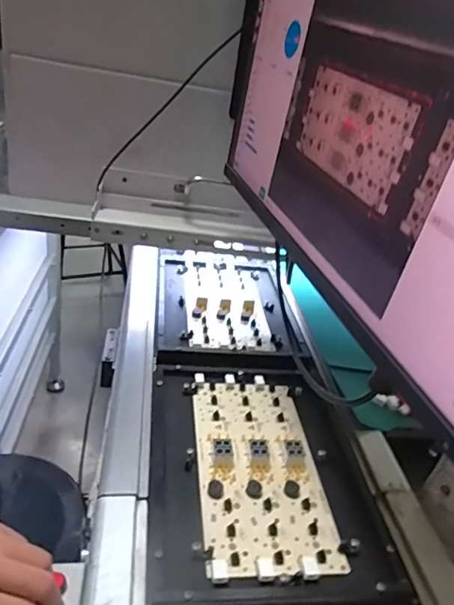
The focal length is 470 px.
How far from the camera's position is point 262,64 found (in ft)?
1.82

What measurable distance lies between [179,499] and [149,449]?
0.07 meters

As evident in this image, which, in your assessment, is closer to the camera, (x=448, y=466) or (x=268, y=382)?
(x=448, y=466)

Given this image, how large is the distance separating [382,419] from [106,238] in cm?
47.2

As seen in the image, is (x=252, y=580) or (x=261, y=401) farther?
(x=261, y=401)

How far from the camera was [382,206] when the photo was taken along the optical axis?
1.183ft

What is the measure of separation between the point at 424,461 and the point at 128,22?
2.361ft

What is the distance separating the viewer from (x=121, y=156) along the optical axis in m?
0.70

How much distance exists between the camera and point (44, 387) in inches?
63.77

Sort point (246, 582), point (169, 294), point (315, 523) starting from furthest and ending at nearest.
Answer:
point (169, 294), point (315, 523), point (246, 582)

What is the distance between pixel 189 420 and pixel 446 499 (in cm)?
30.3

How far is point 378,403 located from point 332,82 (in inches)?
16.16

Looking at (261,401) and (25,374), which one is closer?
(261,401)

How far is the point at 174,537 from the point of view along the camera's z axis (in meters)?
0.43

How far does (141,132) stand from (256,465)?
48.3 centimetres

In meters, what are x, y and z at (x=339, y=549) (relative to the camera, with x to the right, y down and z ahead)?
(0.107, 0.234, 0.447)

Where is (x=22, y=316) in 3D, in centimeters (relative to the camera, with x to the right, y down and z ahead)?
(-47.7, 3.2, 110.6)

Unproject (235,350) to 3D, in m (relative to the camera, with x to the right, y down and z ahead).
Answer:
(0.013, 0.071, 0.696)

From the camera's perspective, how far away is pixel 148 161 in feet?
2.39

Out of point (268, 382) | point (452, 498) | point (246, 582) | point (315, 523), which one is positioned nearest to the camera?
point (246, 582)

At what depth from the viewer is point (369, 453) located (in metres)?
0.56

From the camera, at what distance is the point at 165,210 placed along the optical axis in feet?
2.48

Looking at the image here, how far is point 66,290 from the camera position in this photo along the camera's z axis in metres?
2.20
